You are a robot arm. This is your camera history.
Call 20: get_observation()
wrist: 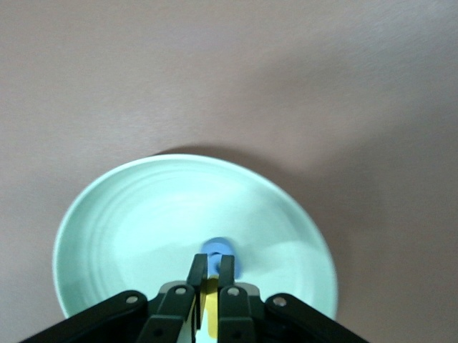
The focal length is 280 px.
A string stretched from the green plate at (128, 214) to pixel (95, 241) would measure 35 millimetres.
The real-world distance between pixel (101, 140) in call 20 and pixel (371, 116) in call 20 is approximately 187 millimetres.
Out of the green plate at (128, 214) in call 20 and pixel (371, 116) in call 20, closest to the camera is pixel (371, 116) in call 20.
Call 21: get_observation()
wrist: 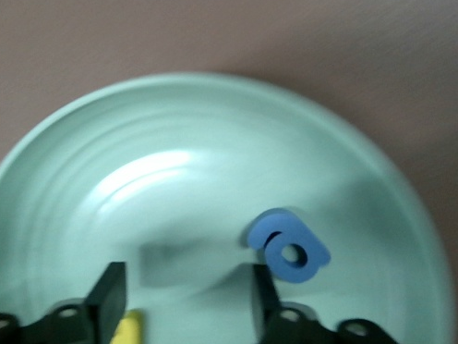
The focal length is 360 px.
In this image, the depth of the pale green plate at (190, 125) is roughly 154 millimetres.
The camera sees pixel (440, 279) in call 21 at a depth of 138 millimetres.
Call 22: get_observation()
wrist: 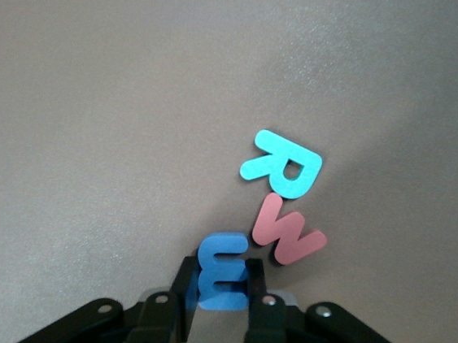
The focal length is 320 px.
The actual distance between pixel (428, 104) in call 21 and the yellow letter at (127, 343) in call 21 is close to 173 millimetres.
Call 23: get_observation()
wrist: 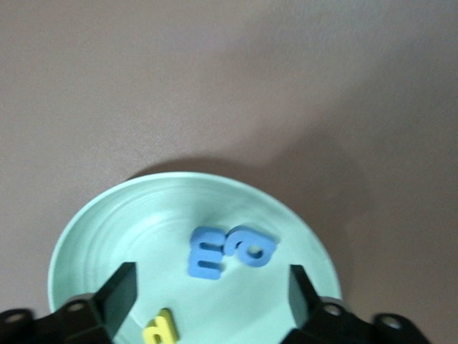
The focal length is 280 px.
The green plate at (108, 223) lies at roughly 196 millimetres from the camera.
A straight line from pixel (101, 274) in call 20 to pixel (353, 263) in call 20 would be 194 millimetres long.
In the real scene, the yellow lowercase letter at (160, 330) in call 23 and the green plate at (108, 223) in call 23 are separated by 94 millimetres, point to point.
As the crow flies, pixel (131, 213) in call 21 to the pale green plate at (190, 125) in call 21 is 51 millimetres.
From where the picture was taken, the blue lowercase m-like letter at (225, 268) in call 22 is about 152 millimetres away.
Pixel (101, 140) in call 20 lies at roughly 201 millimetres from the camera.
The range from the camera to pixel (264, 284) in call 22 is 134 millimetres.
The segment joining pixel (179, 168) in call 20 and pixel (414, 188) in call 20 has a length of 159 millimetres.
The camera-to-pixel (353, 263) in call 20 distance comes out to 203 millimetres.
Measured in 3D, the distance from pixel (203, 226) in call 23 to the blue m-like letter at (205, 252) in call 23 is 18 millimetres.
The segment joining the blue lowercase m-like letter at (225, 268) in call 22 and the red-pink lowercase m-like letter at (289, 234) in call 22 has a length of 35 millimetres.
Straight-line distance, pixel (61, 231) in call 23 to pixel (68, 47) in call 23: 132 millimetres.
